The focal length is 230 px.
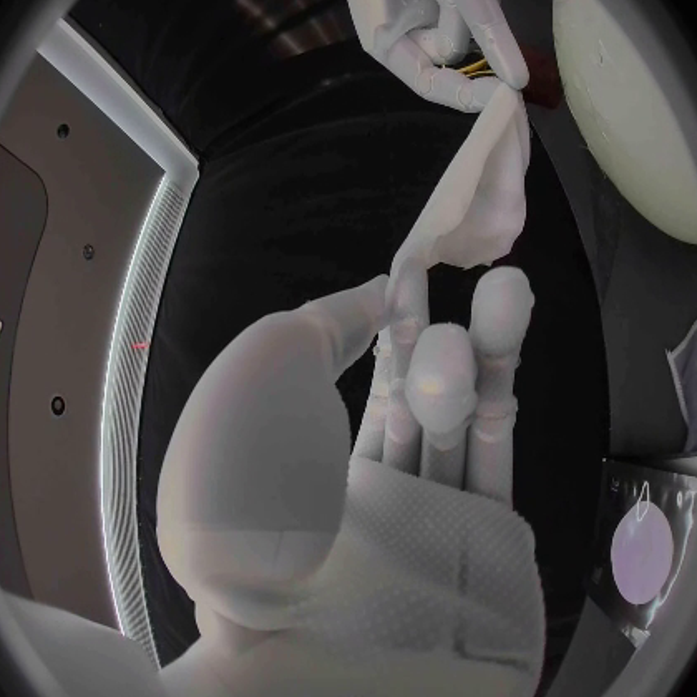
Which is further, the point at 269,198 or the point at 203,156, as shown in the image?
the point at 203,156

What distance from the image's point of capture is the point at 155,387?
95.7cm

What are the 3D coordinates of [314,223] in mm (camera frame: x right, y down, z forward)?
(-117, -351, 737)

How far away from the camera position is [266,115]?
962 mm

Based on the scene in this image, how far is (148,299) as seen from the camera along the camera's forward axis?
1.012 metres

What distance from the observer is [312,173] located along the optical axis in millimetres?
790

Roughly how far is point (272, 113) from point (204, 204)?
575 millimetres

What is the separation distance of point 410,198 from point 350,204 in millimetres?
197

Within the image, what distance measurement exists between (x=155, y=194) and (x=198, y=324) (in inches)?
33.80

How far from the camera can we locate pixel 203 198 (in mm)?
1093

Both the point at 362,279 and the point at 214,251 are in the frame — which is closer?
the point at 362,279

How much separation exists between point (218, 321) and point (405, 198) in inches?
31.05

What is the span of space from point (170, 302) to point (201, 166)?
88.2 centimetres

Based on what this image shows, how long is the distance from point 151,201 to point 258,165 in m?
0.750

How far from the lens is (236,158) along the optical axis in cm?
104.1

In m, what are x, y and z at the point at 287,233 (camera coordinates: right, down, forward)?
(-0.221, -0.342, 0.772)

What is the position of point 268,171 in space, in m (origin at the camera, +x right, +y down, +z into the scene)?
(-0.370, -0.667, 0.895)

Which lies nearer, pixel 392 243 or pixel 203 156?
pixel 392 243

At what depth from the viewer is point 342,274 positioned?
661 mm

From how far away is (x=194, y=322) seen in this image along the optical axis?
0.889 meters

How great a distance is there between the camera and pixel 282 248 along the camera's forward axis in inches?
30.19
